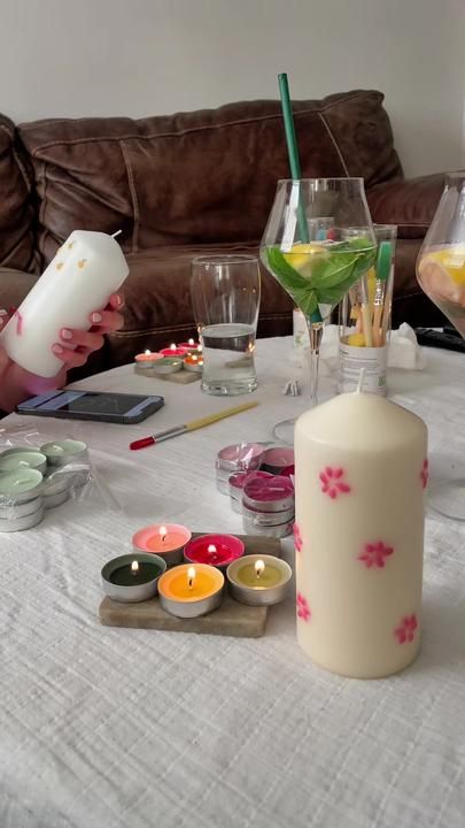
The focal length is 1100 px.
Question: Depth to the smartphone, please.
Answer: 100.4 centimeters

Question: I'd like the distance from the camera to the cup of paintbrushes.
Answer: 99.4 centimeters

Question: Identify the one closer to the camera: the leather sofa cushion seen at (195, 167) or the green straw.
Answer: the green straw

Question: What's the camera's distance to the point at (297, 263)?
Answer: 89.3 centimeters

Question: Which object lies further away from the lens, the wine glass seen at (318, 254) or the point at (156, 634)?
Answer: the wine glass seen at (318, 254)

Question: In the actual world, the point at (316, 490) is how far from the smartphone seen at (92, 406)?
Answer: 41.3 centimeters

